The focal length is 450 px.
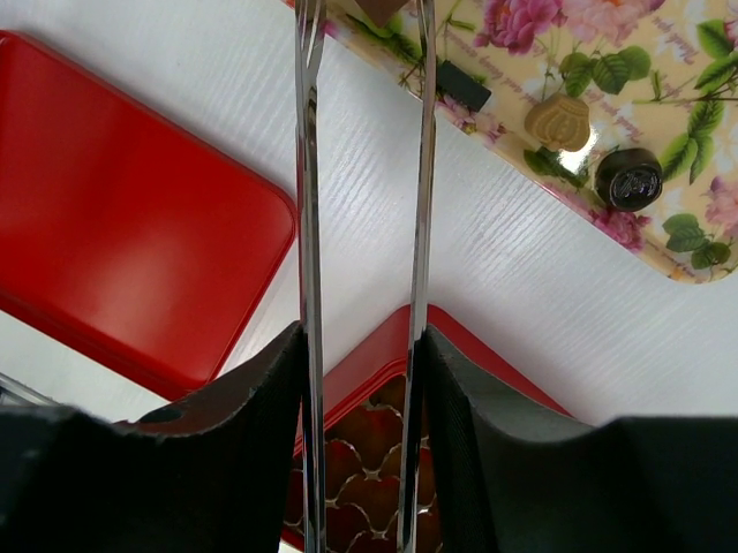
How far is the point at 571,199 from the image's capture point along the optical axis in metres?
0.21

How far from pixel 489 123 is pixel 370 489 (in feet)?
0.75

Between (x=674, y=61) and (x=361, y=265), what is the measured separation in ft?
0.58

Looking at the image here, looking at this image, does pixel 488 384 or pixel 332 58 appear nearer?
pixel 488 384

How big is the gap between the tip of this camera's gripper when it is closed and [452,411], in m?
0.07

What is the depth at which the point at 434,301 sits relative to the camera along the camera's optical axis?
26.7cm

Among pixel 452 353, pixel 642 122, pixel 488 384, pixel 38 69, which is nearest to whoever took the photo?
pixel 488 384

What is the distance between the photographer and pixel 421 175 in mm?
229

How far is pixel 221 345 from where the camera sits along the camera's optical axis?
1.001 feet

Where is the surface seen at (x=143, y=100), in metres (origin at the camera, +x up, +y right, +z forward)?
(0.092, -0.119, 0.235)

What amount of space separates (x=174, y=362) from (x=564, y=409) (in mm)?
267

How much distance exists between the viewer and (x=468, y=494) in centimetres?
6.8

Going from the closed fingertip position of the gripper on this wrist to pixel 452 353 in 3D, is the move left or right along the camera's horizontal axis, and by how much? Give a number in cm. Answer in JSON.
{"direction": "right", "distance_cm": 2.3}

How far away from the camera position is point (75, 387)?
35.0cm

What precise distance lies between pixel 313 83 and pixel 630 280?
0.20 meters

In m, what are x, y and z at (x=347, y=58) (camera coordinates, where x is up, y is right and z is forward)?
(0.103, -0.011, 0.212)

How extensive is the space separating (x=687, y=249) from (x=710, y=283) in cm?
2.7

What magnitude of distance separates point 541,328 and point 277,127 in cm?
18.7

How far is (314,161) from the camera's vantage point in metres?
0.24

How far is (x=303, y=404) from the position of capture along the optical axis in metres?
0.12

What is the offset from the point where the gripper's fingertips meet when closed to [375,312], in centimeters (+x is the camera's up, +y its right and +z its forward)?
(-0.5, 0.6, 12.8)

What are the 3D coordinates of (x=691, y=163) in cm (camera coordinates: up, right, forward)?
(5.3, 15.0, 20.9)

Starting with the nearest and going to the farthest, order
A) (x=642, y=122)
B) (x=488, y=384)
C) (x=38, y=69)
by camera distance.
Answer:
(x=488, y=384), (x=642, y=122), (x=38, y=69)

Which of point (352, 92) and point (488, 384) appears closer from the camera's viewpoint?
point (488, 384)

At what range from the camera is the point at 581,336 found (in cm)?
26.4

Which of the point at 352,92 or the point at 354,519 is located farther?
the point at 354,519

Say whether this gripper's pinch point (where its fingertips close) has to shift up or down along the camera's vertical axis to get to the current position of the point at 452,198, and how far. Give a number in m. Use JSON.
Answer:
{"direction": "up", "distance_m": 0.058}
